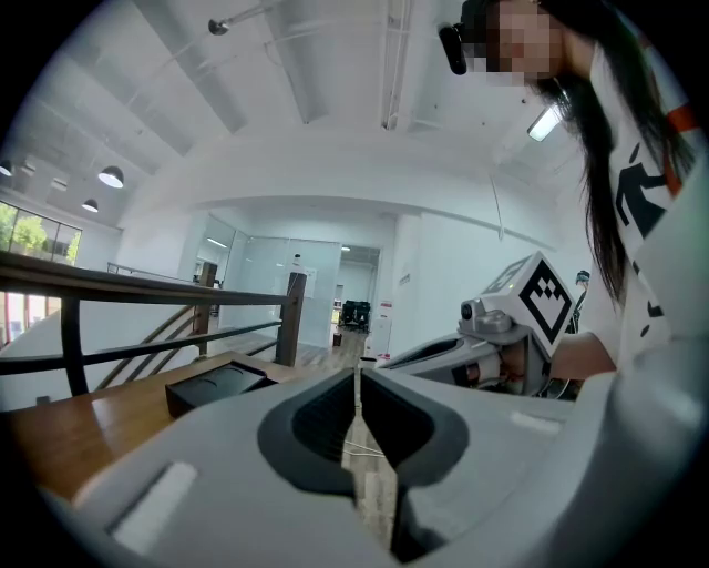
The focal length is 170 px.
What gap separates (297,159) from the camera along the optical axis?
1.771 metres

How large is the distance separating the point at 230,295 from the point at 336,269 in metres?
2.821

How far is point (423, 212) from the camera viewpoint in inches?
66.20

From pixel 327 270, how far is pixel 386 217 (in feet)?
5.599

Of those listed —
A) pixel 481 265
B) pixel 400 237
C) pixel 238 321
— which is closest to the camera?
pixel 481 265

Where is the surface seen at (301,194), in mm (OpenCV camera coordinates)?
(-632, -1016, 1711)

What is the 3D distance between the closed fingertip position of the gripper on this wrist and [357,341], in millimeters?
4404

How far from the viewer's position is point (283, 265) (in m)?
3.526

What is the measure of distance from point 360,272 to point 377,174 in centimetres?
346.1

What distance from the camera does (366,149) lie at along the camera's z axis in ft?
5.716

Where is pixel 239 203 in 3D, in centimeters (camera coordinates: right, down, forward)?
(-163.2, -112.0, 190.7)

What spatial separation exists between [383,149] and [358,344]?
12.730 ft

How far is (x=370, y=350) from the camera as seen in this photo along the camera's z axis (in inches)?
111.52

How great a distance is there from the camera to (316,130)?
1.823 metres

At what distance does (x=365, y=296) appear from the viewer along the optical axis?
5.040 meters

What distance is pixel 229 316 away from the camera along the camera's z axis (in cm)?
320.7

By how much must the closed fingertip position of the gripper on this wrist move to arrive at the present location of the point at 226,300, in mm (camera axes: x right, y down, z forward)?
(-662, 25, 599)

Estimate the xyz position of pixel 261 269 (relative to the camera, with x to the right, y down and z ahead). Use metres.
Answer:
(-2.199, -0.352, 3.531)

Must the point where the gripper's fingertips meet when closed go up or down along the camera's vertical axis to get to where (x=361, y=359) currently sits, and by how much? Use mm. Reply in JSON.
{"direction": "down", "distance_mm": 1097}

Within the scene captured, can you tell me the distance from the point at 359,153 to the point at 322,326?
3.110 metres

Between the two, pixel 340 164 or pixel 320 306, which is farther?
pixel 320 306

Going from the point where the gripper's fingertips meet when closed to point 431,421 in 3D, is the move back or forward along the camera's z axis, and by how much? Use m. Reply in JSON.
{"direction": "back", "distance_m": 0.058}

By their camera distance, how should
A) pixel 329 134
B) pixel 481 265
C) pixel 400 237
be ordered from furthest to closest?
pixel 400 237
pixel 329 134
pixel 481 265

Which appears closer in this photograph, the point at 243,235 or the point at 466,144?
the point at 466,144

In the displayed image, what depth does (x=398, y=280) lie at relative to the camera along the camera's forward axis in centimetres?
267.1

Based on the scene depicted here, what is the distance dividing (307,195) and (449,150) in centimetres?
193.9
